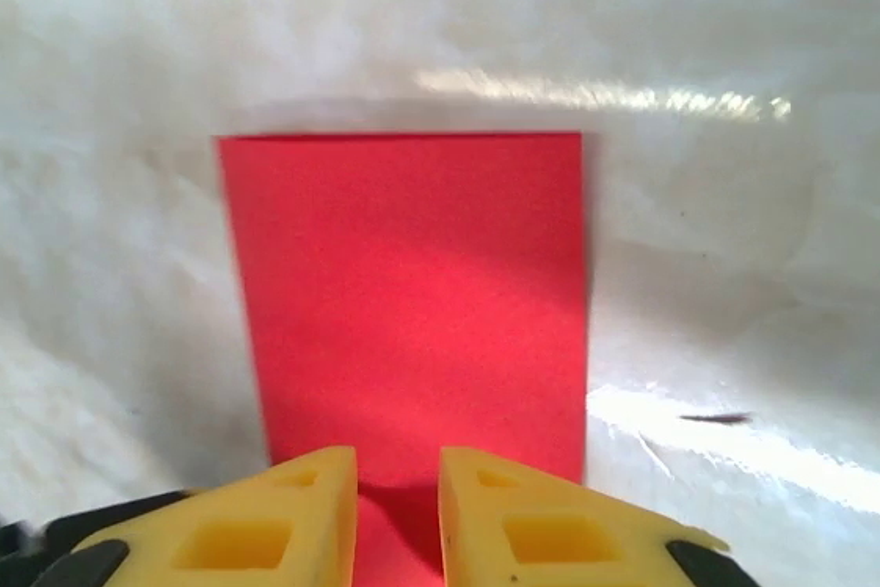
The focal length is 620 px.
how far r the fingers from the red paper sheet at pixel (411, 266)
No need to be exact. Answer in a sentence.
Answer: The distance separating the red paper sheet at pixel (411, 266) from the fingertips is 2 inches.
